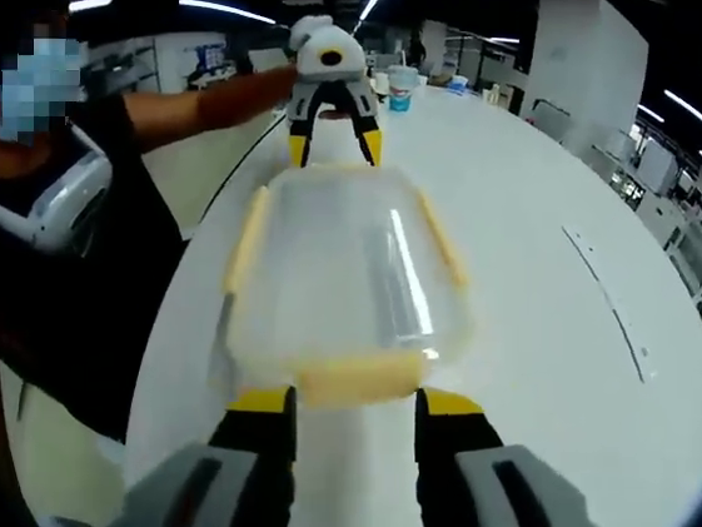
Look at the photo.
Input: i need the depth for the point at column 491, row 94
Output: 1202mm
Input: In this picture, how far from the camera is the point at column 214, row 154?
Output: 2301mm
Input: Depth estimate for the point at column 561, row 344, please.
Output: 200mm
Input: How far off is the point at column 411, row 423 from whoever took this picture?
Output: 162mm
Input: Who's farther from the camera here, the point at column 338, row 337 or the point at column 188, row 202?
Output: the point at column 188, row 202
